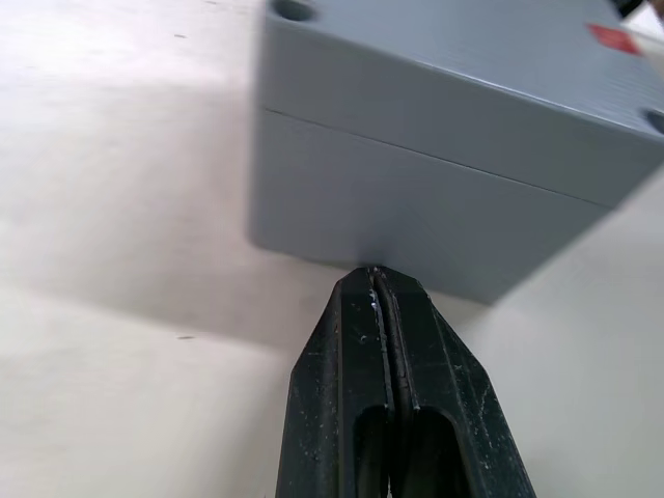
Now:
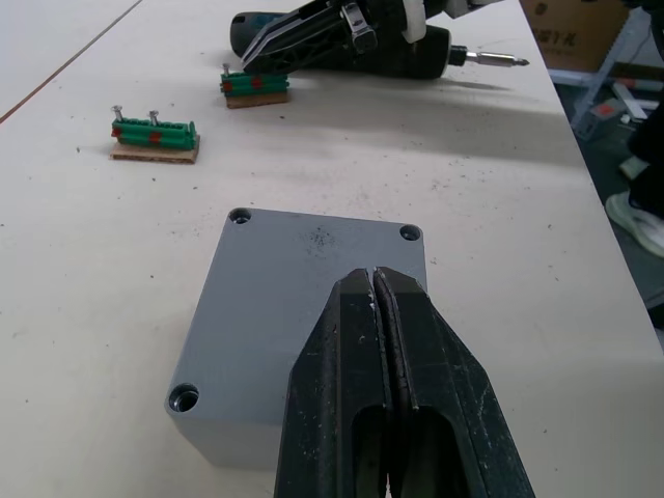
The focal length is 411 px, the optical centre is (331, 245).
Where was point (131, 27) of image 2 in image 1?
out of view
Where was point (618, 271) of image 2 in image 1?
out of view
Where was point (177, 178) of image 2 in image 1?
out of view
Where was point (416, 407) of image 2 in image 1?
on the gripper
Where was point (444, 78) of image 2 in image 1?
out of view
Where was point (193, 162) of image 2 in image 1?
out of view
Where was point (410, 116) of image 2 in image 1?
out of view
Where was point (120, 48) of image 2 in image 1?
out of view
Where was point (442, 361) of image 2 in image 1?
on the gripper
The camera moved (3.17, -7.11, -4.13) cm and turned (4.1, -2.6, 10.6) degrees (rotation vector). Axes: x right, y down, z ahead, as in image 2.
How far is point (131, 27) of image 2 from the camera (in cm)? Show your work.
Same point in image 1: out of view, so can't triangulate
Estimated depth ≈ 35.4 cm
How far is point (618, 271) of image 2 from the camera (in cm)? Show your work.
Same point in image 1: out of view, so can't triangulate
Estimated depth ≈ 21.6 cm
